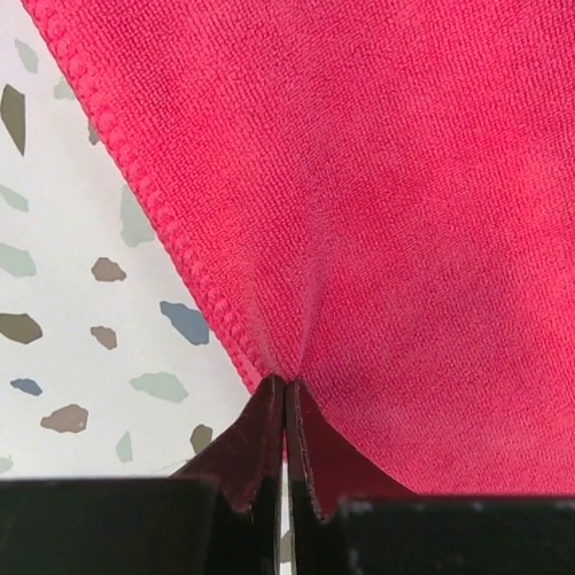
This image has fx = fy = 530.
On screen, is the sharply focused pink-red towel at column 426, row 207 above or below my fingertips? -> In the image, the sharply focused pink-red towel at column 426, row 207 is above the fingertips.
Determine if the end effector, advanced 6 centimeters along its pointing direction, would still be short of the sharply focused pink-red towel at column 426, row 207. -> no
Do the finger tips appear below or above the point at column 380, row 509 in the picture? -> In the picture, the finger tips are above the point at column 380, row 509.
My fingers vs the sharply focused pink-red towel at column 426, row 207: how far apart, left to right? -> Should be 1.5 inches right.
